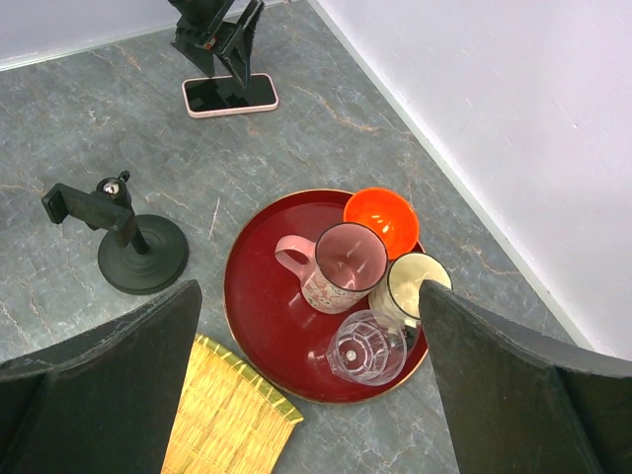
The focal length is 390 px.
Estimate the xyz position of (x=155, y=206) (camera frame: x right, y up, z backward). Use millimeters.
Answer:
(-228, 44, -552)

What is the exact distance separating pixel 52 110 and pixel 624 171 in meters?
0.800

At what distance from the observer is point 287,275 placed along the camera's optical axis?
543 millimetres

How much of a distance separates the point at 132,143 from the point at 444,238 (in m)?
0.511

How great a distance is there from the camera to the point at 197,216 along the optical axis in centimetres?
55.8

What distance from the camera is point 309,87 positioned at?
2.296ft

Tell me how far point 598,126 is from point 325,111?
0.404 m

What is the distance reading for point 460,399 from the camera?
11.1cm

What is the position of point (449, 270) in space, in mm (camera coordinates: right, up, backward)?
(212, -50, -602)

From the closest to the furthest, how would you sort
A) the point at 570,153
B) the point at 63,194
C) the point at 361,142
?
the point at 63,194 < the point at 570,153 < the point at 361,142

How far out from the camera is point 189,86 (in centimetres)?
63.4

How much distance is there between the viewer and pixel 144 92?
2.061 feet

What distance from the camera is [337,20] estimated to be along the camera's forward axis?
0.786 meters

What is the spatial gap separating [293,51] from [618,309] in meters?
0.686

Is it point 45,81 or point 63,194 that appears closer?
point 63,194

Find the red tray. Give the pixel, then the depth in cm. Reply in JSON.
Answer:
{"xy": [262, 336], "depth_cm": 50.3}

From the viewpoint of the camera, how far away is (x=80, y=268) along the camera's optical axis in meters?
0.498

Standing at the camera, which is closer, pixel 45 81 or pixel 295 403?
pixel 295 403
